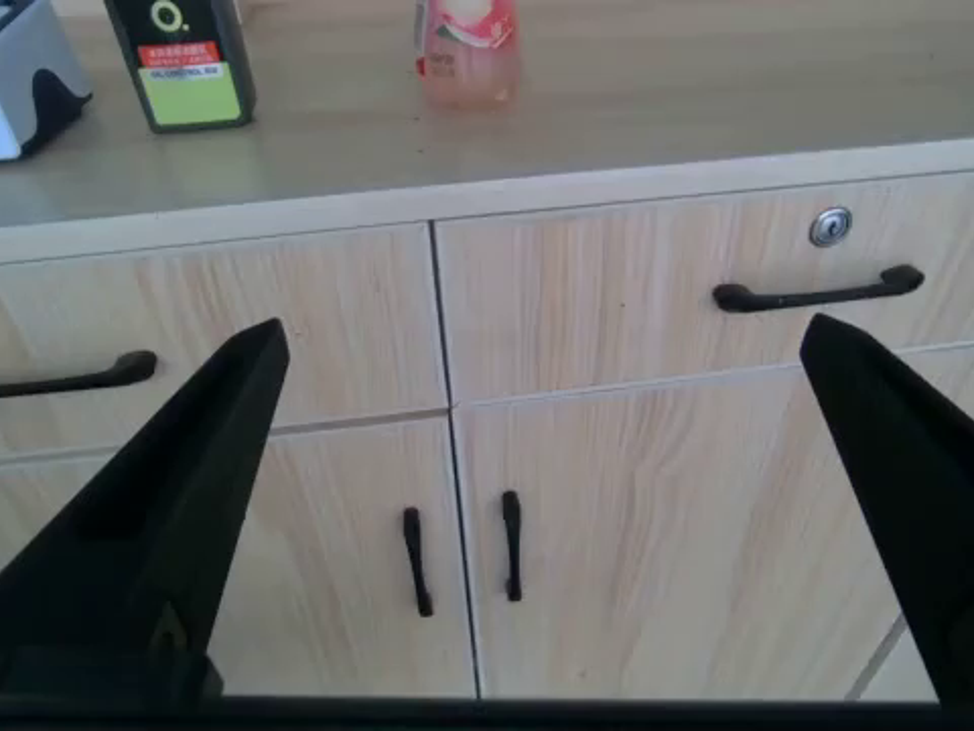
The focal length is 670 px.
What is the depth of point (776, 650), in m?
0.740
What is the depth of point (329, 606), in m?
0.556
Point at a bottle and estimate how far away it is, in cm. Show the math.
Pixel: (469, 51)
Opposite edges: (419, 54), (518, 54)
Size in pixels = 518 - 419 = 99 px
Real size ≈ 5.9 cm
Distance from the camera = focal length · real size / size in pixels = 670 · 5.9 / 99 = 39.9 cm
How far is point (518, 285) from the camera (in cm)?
36.7
